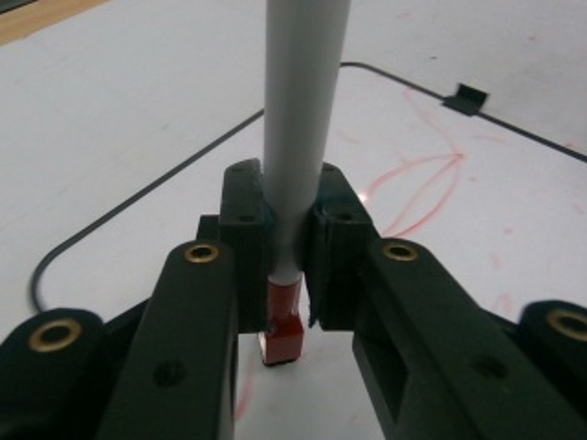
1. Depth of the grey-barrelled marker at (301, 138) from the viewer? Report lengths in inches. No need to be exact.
3 inches
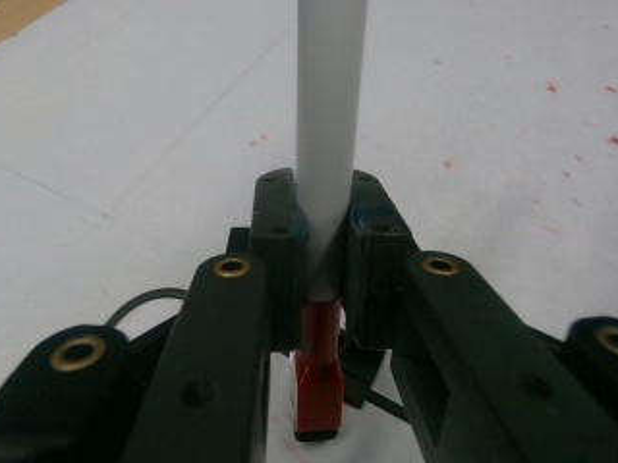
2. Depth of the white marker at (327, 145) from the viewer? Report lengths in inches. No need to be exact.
3 inches
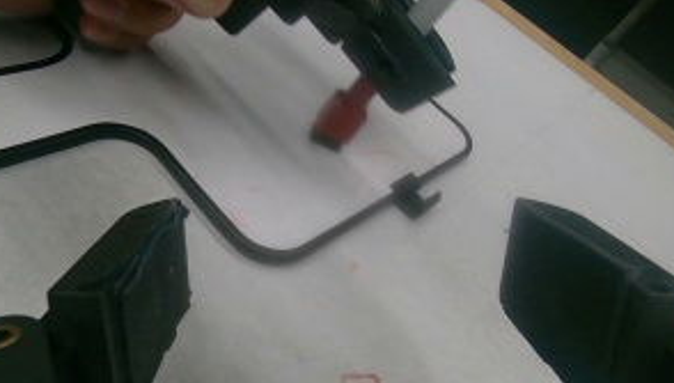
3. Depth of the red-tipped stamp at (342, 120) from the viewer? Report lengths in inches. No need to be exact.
8 inches
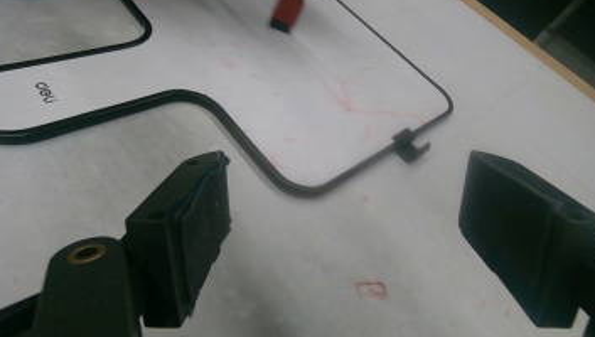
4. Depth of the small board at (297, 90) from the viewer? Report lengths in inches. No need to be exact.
8 inches
